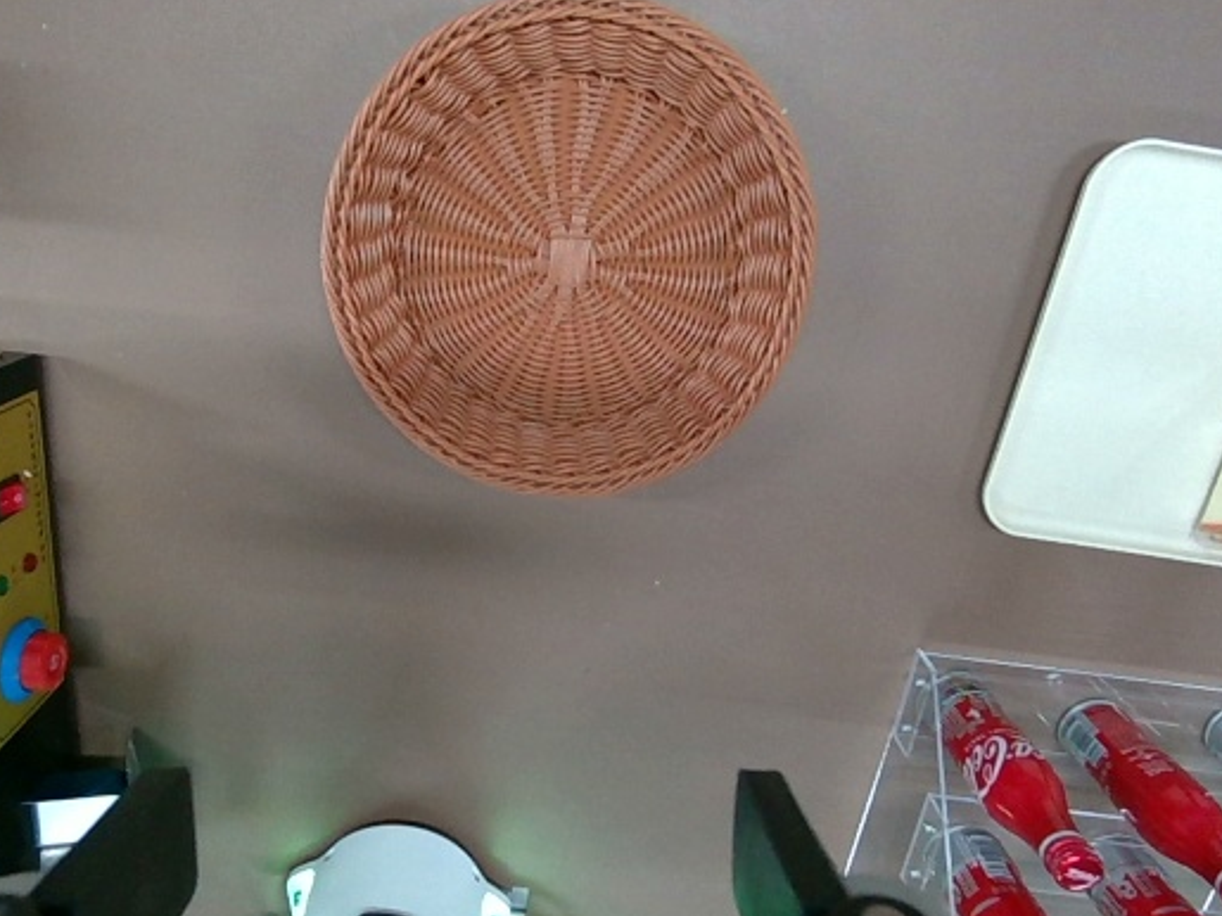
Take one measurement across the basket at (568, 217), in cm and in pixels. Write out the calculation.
Real size ≈ 28.9 cm
Edge pixels: (323, 242), (812, 242)
Apparent size = 812 − 323 = 489 px
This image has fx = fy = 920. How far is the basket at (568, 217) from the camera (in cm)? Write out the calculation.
Distance from the camera = focal length × real size ÷ apparent size = 920 × 28.9 ÷ 489 = 54.4 cm
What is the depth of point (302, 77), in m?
0.57
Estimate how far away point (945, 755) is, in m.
0.66
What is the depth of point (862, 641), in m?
0.69
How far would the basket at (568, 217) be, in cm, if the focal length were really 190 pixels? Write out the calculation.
Distance from the camera = focal length × real size ÷ apparent size = 190 × 28.9 ÷ 489 = 11.2 cm
